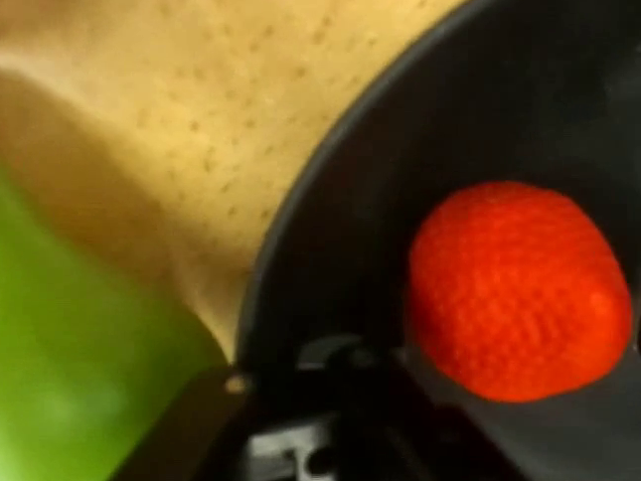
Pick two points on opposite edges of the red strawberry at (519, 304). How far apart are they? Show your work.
Real span ≈ 4.4 cm
Edge pixels: (519, 183), (519, 402)
Span in pixels = 402 - 183 = 219 px
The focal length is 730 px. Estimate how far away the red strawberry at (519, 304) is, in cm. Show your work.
Distance = focal length * real span / span in pixels = 730 * 4.4 / 219 = 14.7 cm
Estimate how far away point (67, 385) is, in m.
0.12
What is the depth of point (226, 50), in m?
0.14
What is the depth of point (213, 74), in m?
0.14
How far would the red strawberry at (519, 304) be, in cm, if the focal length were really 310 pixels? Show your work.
Distance = focal length * real span / span in pixels = 310 * 4.4 / 219 = 6.2 cm
